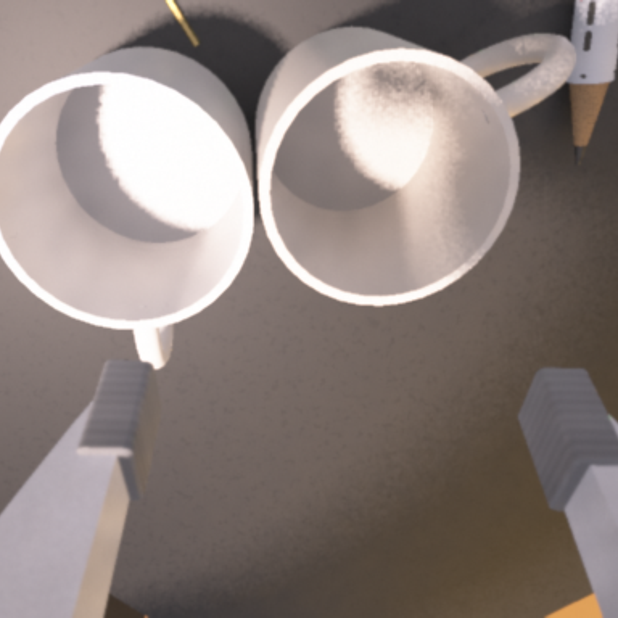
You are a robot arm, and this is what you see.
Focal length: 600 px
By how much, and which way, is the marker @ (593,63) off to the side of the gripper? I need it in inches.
right 4.6 inches
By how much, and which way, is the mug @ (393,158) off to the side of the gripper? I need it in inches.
right 1.5 inches
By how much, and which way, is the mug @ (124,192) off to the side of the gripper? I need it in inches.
left 3.4 inches
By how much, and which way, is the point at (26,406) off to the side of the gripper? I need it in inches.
left 6.2 inches
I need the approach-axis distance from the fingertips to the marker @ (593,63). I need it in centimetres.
18.8 centimetres
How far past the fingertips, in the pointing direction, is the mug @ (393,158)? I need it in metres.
0.187 metres
